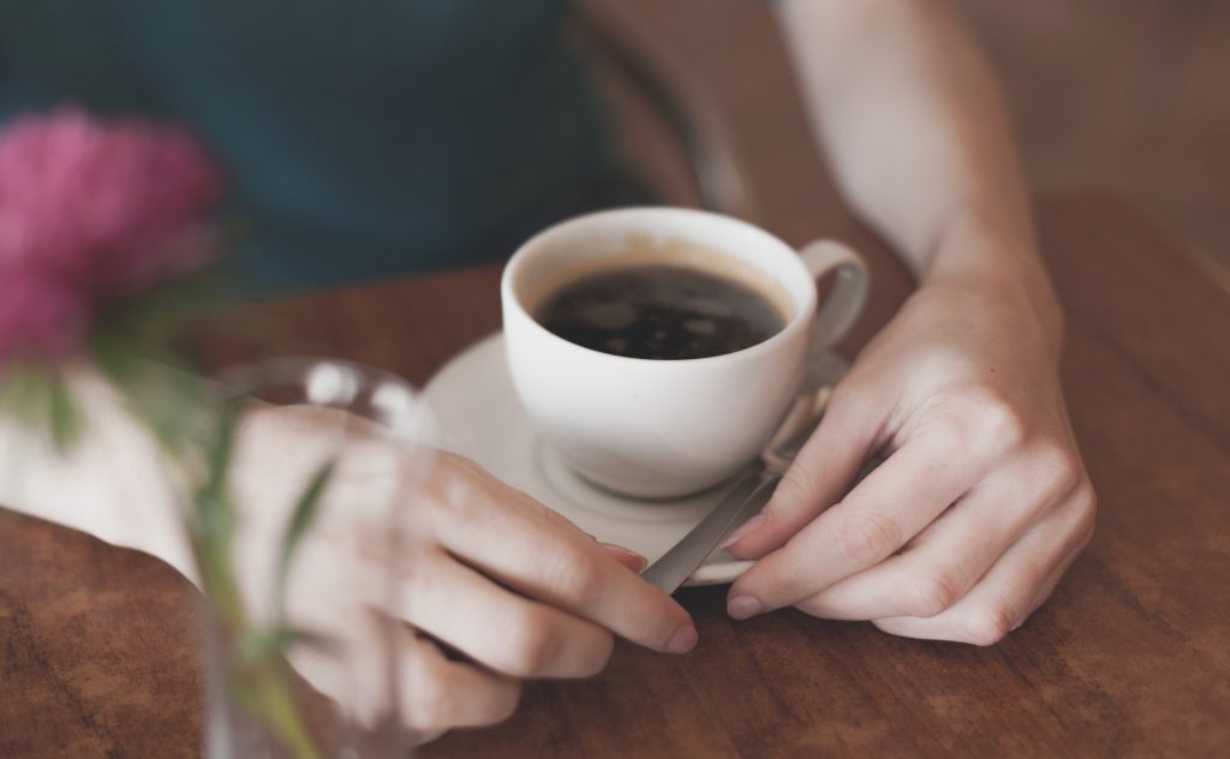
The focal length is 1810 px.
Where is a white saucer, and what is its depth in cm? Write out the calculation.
Position in the image: (549, 479)
Edge pixels: (423, 392), (748, 561)
Span in pixels = sqrt((748 - 423)**2 + (561 - 392)**2) = 366 px
True span ~ 12.6 cm
Depth = focal length * true span / span in pixels = 1810 * 12.6 / 366 = 62.3 cm
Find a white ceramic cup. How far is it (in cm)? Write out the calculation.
Position in the image: (668, 395)
Edge pixels: (518, 393), (865, 292)
Span in pixels = sqrt((865 - 518)**2 + (393 - 292)**2) = 361 px
True span ~ 11.7 cm
Depth = focal length * true span / span in pixels = 1810 * 11.7 / 361 = 58.7 cm
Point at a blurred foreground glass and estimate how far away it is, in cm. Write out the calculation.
Position in the image: (306, 557)
Edge pixels: (296, 753), (321, 362)
Span in pixels = sqrt((321 - 296)**2 + (753 - 362)**2) = 392 px
True span ~ 9.6 cm
Depth = focal length * true span / span in pixels = 1810 * 9.6 / 392 = 44.3 cm
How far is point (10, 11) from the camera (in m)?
0.821
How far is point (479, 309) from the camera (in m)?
0.734
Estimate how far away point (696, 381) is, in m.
0.558
